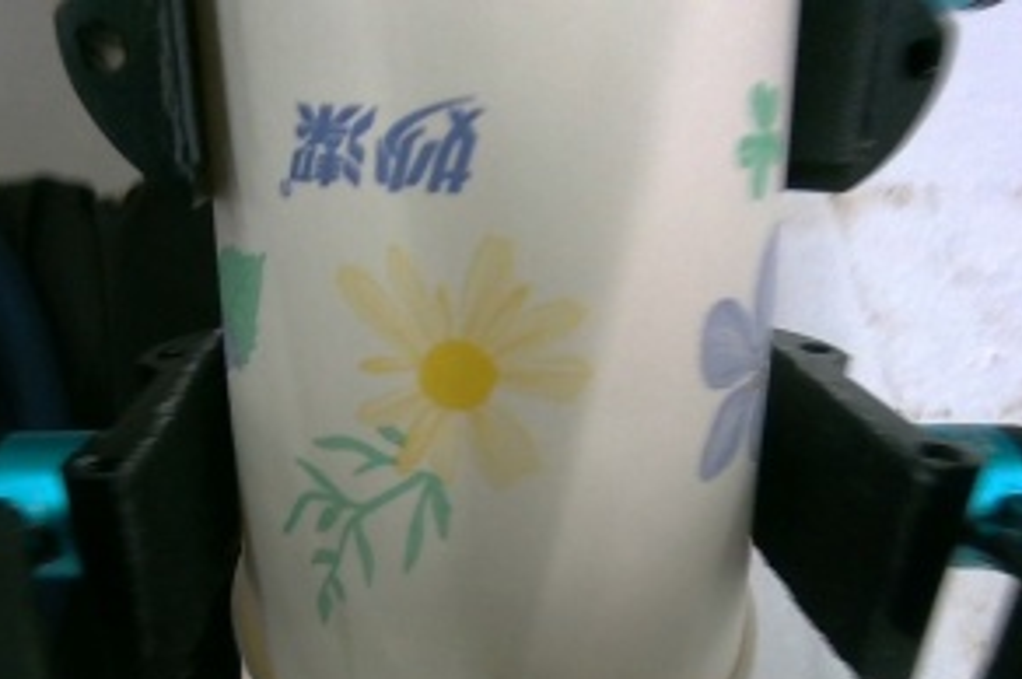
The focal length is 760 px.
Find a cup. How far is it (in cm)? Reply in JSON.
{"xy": [470, 264], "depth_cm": 6.8}
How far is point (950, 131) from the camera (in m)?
0.211
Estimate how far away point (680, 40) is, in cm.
6.3
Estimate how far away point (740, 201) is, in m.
0.072
